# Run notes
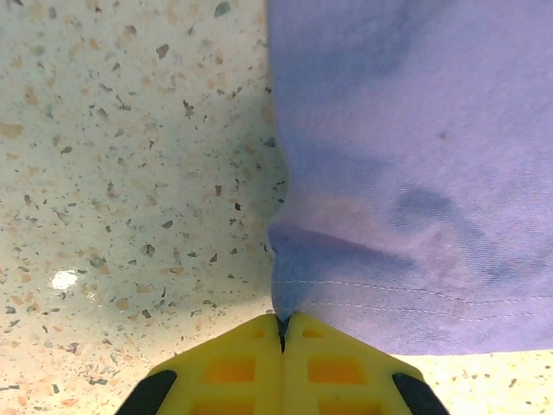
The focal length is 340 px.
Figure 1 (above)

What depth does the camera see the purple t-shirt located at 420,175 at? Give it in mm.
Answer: Around 105 mm
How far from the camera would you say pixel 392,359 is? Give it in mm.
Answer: Around 66 mm
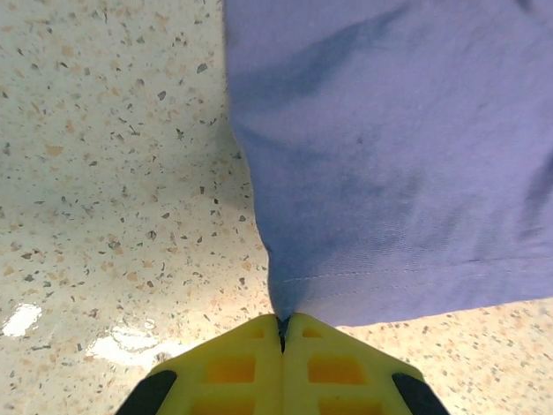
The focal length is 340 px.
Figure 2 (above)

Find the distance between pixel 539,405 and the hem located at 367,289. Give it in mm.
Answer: Around 145 mm
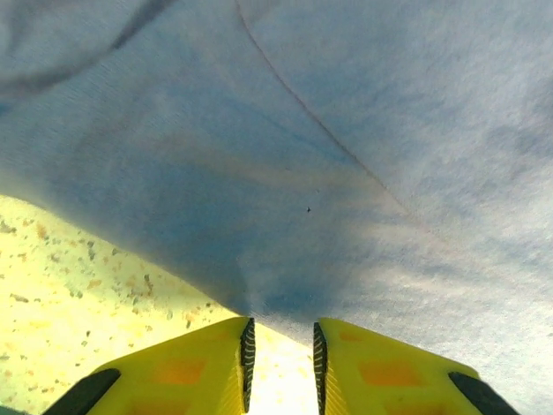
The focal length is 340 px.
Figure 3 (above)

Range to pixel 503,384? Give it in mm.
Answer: Around 124 mm
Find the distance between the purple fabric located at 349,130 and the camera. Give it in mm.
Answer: Around 88 mm
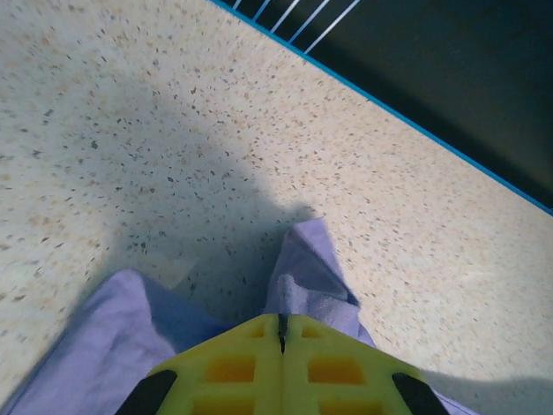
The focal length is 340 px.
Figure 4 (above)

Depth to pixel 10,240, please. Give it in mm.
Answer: Around 160 mm
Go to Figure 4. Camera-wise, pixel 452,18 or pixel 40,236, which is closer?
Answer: Pixel 40,236
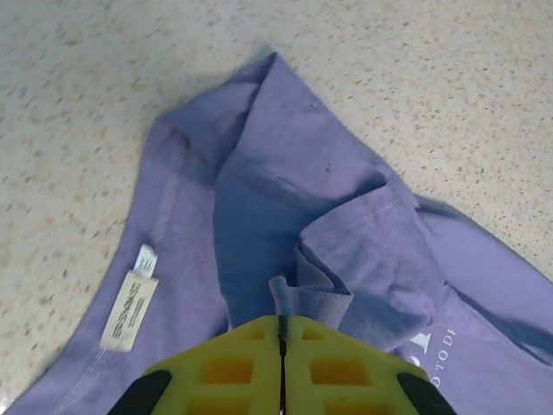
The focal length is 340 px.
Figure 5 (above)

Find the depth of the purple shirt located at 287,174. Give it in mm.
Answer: Around 221 mm
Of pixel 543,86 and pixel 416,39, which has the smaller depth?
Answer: Pixel 416,39
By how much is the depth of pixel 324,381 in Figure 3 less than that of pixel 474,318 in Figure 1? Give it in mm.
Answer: 37 mm
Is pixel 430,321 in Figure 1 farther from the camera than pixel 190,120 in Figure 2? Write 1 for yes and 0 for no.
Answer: 0
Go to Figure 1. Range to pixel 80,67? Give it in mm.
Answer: Around 86 mm
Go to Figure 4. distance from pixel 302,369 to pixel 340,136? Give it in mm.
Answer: Around 258 mm
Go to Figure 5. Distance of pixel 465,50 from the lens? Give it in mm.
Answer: Around 293 mm
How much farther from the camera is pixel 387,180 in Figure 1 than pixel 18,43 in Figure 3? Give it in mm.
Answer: 26 mm
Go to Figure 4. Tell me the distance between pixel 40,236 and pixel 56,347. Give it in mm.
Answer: Around 53 mm
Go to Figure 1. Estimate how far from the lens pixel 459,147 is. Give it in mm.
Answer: Around 105 mm
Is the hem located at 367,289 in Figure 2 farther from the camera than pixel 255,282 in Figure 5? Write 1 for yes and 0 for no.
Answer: 0
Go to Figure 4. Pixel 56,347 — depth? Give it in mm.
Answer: Around 159 mm
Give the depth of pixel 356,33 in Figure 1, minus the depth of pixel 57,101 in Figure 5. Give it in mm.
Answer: -83 mm
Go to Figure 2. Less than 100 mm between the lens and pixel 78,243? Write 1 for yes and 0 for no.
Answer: 0
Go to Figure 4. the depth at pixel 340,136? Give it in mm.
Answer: Around 299 mm
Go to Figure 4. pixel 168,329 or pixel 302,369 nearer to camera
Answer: Pixel 302,369
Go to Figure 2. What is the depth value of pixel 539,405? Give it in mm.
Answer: Around 198 mm
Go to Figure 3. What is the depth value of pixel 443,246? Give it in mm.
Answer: Around 102 mm
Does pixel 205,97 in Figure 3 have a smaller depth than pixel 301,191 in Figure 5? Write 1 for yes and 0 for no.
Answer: 1
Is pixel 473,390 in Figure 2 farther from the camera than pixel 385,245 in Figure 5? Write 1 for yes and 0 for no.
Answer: 0
